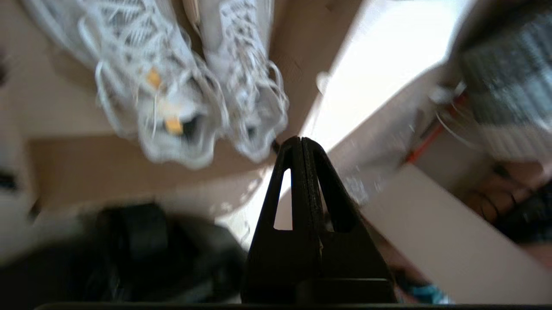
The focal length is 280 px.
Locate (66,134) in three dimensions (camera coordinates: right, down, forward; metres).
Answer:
(-0.217, -0.029, 0.305)

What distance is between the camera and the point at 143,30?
0.227 m

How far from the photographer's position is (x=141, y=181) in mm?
296

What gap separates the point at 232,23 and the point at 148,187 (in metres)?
0.182

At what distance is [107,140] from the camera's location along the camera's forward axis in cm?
31.5

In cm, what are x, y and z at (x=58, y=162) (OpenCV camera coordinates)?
(-20.3, 0.2, 27.4)

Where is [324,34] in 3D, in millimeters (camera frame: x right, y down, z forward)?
(62, -148, 329)

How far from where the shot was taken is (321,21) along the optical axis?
327mm

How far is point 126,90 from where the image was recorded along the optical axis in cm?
24.2

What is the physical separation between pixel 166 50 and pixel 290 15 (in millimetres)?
181

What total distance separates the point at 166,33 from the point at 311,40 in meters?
0.177

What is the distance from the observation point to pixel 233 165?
374 millimetres

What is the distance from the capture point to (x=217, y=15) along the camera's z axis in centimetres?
25.0

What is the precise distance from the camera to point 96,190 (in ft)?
0.878

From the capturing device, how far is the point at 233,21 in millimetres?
260
